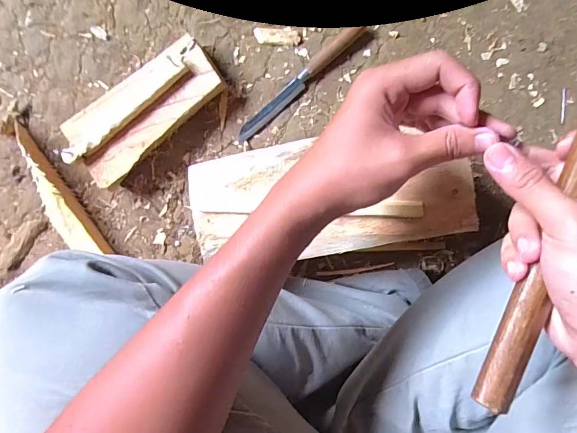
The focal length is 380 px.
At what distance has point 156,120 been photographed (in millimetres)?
471

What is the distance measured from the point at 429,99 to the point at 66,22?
0.50 m

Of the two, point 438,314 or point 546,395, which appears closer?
point 546,395

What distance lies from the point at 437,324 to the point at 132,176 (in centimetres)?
41.2

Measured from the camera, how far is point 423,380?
339mm

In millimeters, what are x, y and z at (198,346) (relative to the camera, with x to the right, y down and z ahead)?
(-53, 78, 234)

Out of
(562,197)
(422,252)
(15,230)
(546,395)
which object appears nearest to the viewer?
(562,197)

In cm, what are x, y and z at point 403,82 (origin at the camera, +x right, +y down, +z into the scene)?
(6.9, -8.0, 22.0)

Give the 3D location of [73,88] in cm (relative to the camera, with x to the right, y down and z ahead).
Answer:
(-27.6, -16.6, 52.1)

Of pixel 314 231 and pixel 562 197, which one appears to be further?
pixel 314 231

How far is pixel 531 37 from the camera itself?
0.47 metres

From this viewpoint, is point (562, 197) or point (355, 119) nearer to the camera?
point (562, 197)

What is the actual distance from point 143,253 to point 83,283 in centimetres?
22.1

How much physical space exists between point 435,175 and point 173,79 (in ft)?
1.06

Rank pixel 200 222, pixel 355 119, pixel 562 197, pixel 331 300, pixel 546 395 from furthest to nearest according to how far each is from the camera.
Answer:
1. pixel 331 300
2. pixel 200 222
3. pixel 546 395
4. pixel 355 119
5. pixel 562 197

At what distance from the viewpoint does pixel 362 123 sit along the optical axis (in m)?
0.23

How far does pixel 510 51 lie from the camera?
0.47 metres

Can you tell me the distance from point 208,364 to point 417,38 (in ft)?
1.50

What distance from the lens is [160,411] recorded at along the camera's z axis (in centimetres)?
22.6

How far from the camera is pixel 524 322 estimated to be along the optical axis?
0.663 feet

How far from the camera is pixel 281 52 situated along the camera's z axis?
0.49 metres

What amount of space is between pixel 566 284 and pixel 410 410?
220 mm

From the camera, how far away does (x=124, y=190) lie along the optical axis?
52.3 centimetres
